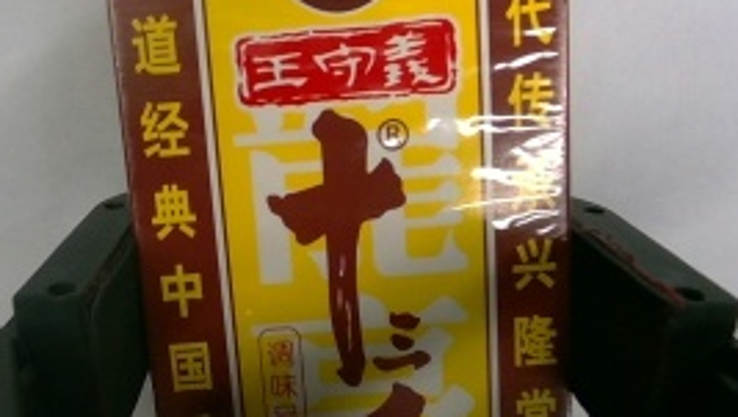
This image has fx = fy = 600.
How far back from the lens is the spot at pixel <689, 183>?
Answer:
11.5 centimeters.
Could you check if the spot at pixel <725, 164> is closer to the camera than 20 centimeters?
Answer:
Yes.
What's the distance from my viewpoint to the spot at pixel <355, 194>?
Answer:
7.3 centimeters.
Where along the depth axis is the spot at pixel <706, 26>, counting from the camera?
Answer:
10.9 centimeters.
How much distance separates the camera from the spot at pixel <628, 202>?
Answer:
11.4 centimeters.
What's the depth of the spot at pixel <20, 183> in this frame?
Answer:
9.9 centimeters.
Is the camera more than 20 centimeters away from the spot at pixel <6, 230>?
Answer:
No.
